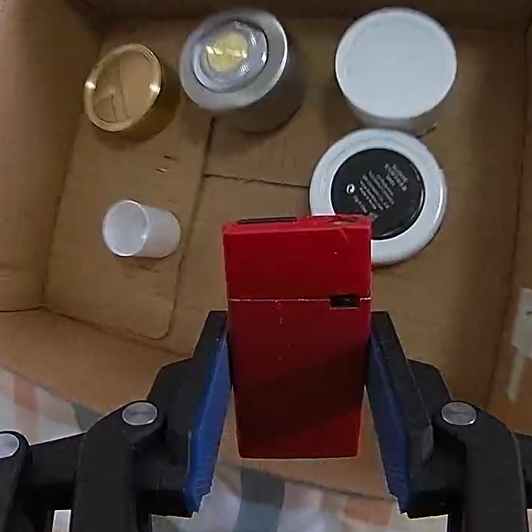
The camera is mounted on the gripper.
Operator: Which direction, left or right from the camera's perspective, does the silver jar at [234, 60] travel if someone pushes it directly toward the black-lidded jar at [387, 183]? Return JSON.
Robot: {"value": "right"}
Operator: If this photo were printed as a transparency, would the black-lidded jar at [387, 183] appear on the left or right when viewed face-up? Return JSON.
Robot: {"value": "right"}
Operator: To place a cup beside the white-lidded jar at [396, 63] on the side away from the silver jar at [234, 60], should it go left or right of the white-lidded jar at [396, 63] in the image? Return JSON.
Robot: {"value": "right"}
Operator: If I push the white-lidded jar at [396, 63] from its right side, will it move away from the centre or toward the centre of the photo? Return JSON.
Robot: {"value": "toward the centre"}
